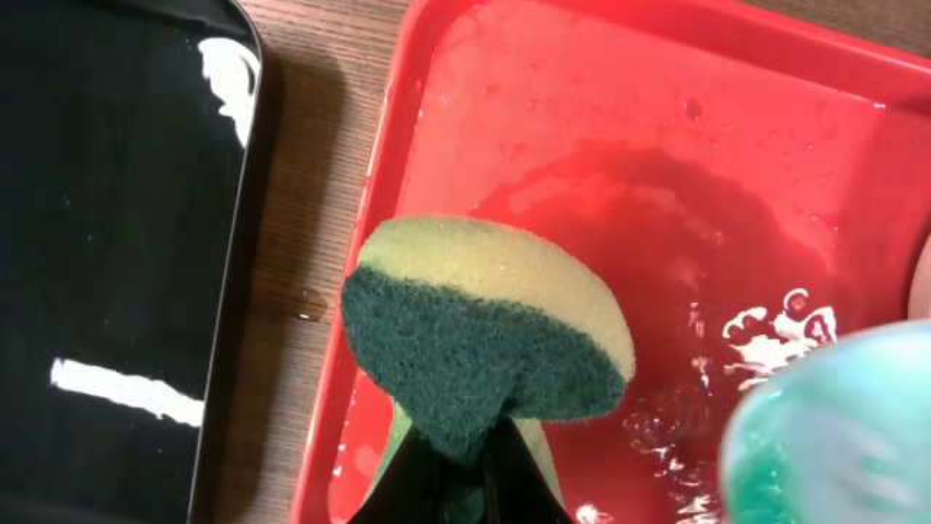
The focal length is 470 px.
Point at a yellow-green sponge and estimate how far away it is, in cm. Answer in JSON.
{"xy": [488, 335], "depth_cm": 6.9}
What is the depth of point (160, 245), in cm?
20.4
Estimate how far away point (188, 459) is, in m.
0.221
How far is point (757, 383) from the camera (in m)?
0.221
